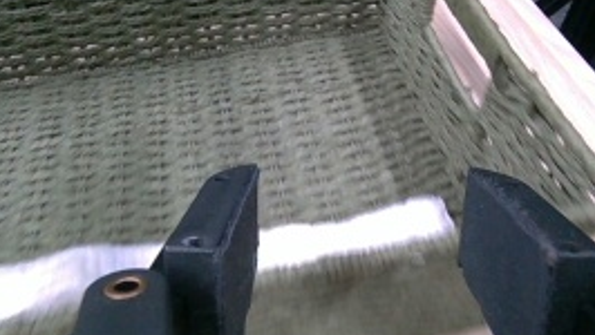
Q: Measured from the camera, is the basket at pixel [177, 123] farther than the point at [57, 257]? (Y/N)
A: Y
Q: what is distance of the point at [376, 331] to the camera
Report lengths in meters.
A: around 0.257 meters
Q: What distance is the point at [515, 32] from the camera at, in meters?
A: around 0.400 meters
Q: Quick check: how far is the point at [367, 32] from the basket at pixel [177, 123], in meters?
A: around 0.173 meters
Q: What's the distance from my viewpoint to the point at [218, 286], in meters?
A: around 0.073 meters
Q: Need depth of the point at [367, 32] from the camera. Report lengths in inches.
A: around 15.8 inches
